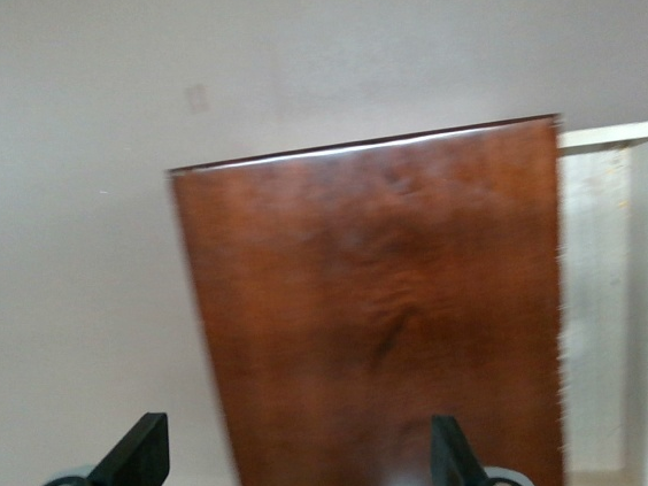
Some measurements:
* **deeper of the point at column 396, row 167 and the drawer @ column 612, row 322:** drawer @ column 612, row 322
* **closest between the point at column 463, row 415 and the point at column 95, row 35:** point at column 463, row 415
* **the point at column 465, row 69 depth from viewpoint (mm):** 453
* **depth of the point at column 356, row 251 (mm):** 301
